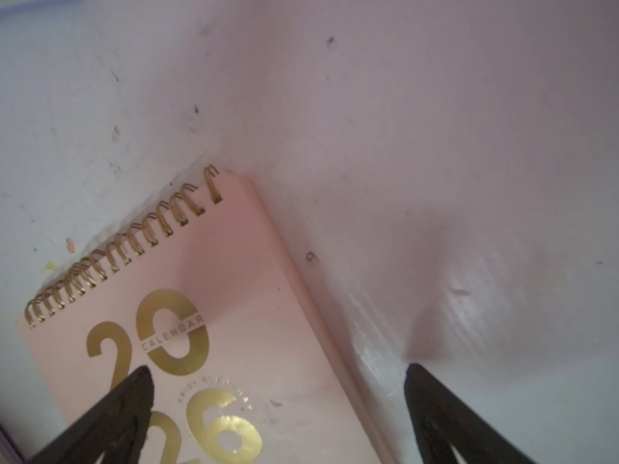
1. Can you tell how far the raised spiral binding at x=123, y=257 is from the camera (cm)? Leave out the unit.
11.2
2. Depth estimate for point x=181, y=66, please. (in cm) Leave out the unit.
9.7
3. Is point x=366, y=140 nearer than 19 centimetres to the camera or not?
yes
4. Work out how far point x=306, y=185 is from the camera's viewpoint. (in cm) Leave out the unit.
10.0
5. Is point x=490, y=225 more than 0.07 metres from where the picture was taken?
yes
